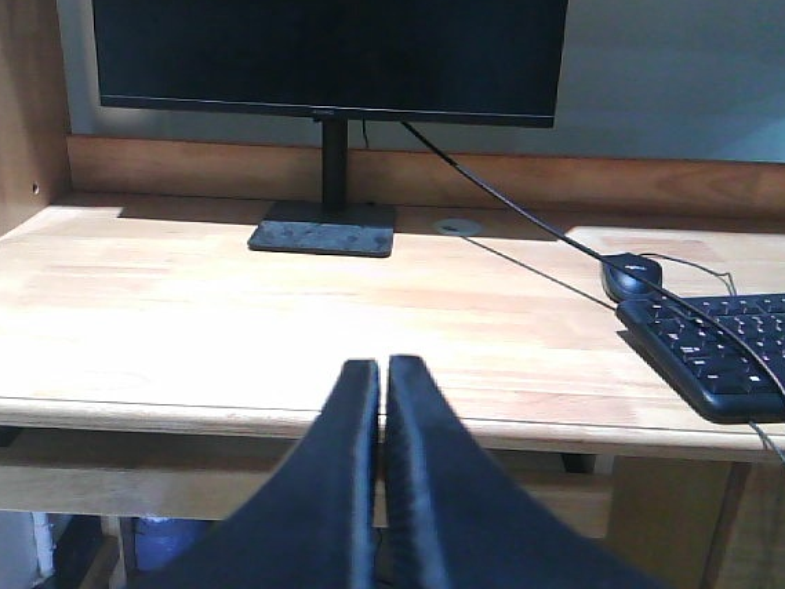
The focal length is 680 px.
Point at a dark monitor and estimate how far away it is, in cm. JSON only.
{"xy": [333, 17], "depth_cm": 80.6}
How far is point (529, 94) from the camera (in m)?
0.838
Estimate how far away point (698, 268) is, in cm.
83.9
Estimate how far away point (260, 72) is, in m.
0.828
